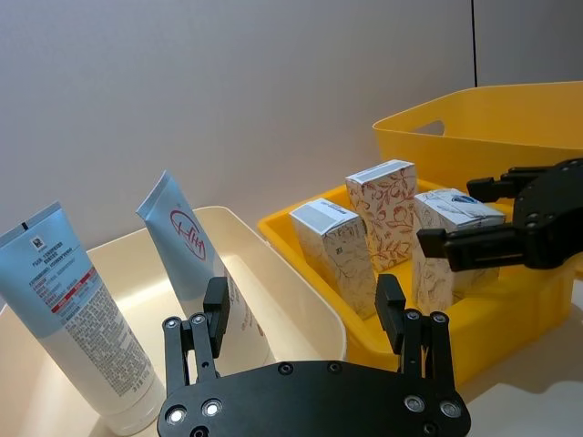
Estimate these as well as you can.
Seen from the camera, the point at (69, 70) lies at a depth of 38 cm.
Between the point at (202, 398) and the point at (245, 93), the one lying at greater depth is the point at (245, 93).
The point at (112, 15) has a depth from the camera of 38 cm.
The camera depth at the point at (302, 105) is 48 cm.
Of the point at (364, 340) and the point at (533, 120), nearest the camera position is the point at (364, 340).
A straight line from the point at (202, 398) to the point at (112, 15) would be 41 cm long.
